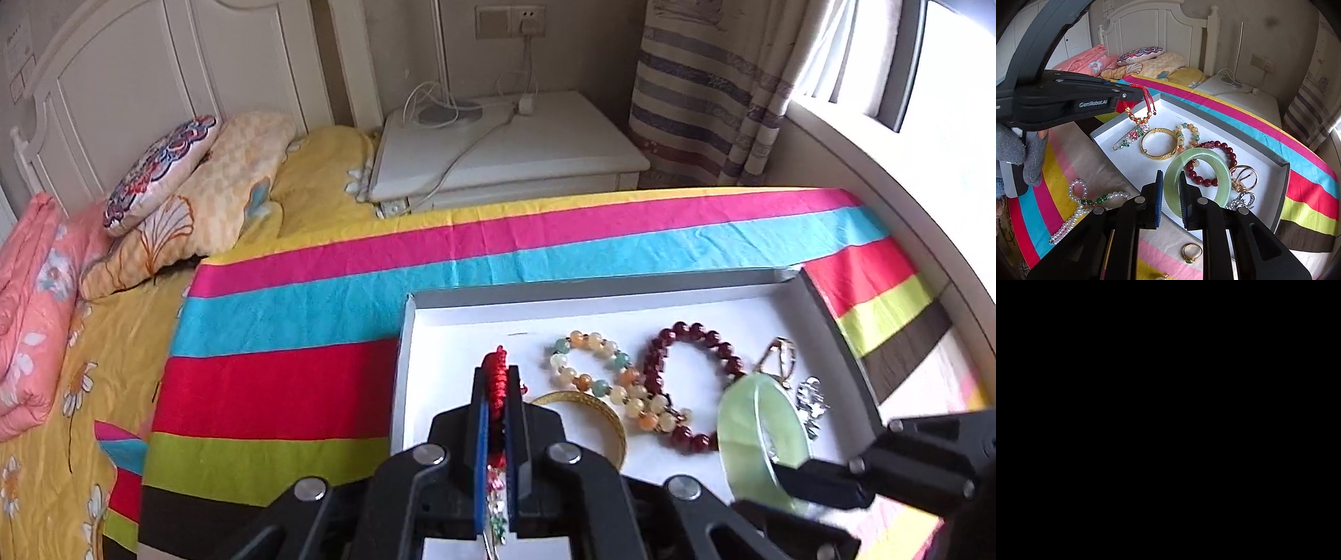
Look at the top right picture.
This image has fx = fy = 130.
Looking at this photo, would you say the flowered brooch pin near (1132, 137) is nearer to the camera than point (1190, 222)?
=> no
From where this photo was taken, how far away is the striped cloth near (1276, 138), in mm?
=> 234
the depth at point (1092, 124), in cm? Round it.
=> 26
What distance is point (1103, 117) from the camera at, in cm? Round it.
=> 28
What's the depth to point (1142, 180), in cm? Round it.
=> 18
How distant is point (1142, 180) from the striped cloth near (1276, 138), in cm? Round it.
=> 30
